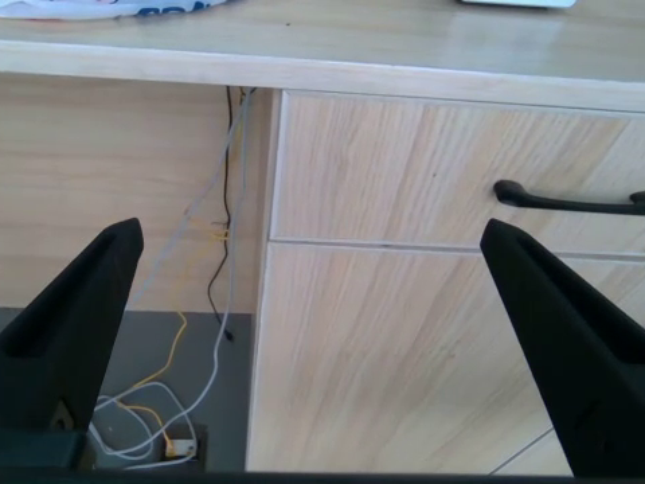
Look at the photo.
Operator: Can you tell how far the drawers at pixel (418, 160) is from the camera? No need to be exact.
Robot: roughly 12 in
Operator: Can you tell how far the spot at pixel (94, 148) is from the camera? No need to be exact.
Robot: roughly 33 in
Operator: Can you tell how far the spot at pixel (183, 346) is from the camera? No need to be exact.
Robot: roughly 45 in
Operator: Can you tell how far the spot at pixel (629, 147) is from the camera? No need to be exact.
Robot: roughly 12 in
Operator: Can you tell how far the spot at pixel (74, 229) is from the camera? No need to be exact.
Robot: roughly 38 in
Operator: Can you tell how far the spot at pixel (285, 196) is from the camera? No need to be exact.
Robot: roughly 12 in
